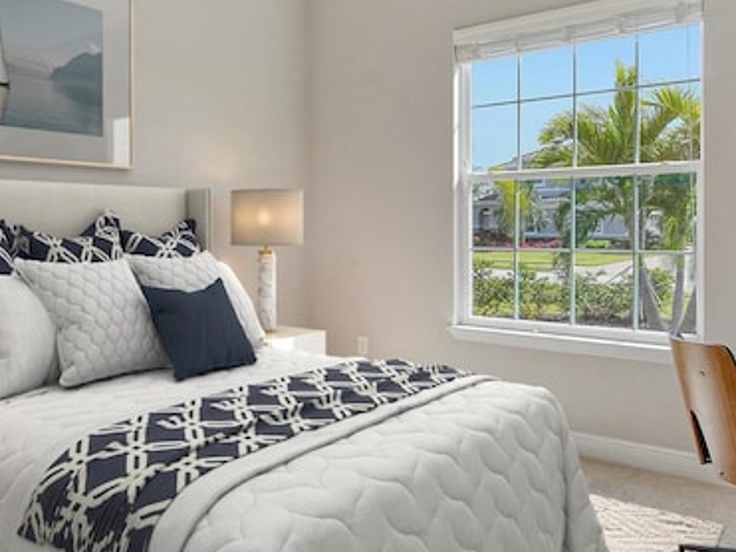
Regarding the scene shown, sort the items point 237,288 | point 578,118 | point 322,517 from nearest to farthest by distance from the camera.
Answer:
point 322,517 < point 237,288 < point 578,118

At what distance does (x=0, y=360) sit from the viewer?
218 centimetres

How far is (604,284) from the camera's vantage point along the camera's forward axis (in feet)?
12.1

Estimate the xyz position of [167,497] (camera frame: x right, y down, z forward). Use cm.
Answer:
(-41, 45, 145)

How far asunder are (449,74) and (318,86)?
0.93 m

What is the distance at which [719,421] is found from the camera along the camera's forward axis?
2.23 meters

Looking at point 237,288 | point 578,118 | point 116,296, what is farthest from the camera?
point 578,118

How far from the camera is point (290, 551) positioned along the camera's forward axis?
1342 millimetres

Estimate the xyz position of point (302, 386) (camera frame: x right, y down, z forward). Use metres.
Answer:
(-0.21, 0.34, 2.25)

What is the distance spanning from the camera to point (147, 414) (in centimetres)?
195

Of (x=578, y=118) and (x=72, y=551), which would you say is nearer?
(x=72, y=551)

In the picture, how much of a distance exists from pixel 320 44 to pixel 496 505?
10.9ft

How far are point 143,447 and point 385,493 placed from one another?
57 cm

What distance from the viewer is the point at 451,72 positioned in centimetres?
397

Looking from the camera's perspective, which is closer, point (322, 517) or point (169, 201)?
point (322, 517)

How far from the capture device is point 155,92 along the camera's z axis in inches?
139

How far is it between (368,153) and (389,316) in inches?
38.9

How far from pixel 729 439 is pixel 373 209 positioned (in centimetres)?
248

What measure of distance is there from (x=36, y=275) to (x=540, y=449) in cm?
177

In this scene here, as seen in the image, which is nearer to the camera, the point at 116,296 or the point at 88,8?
the point at 116,296

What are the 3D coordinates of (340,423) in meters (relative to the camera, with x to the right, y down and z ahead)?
(-0.08, 0.40, 1.95)

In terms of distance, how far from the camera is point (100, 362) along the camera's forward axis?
2369mm

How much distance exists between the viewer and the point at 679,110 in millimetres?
3428
